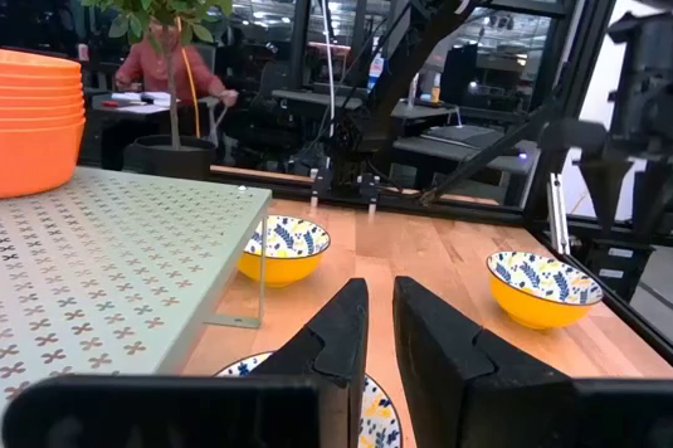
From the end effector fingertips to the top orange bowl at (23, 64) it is 27.4 cm.
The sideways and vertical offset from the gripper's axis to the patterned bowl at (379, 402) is 1.1 cm right and 13.3 cm down.
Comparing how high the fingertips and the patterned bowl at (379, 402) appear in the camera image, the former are higher.
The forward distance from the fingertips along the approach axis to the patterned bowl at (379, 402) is 10.3 cm.
